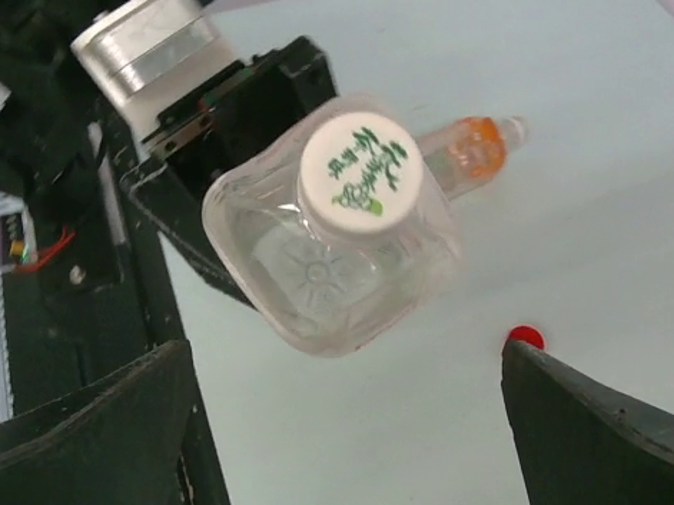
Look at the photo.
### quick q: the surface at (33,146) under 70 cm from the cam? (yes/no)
Yes

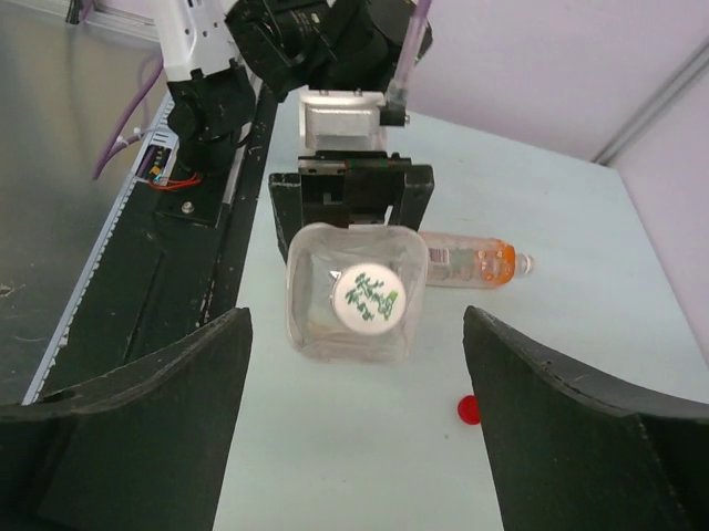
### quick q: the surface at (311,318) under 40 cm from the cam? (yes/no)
Yes

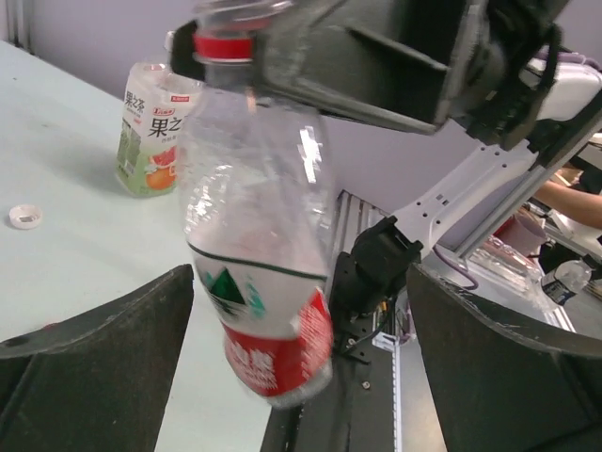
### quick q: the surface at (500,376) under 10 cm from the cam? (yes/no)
Yes

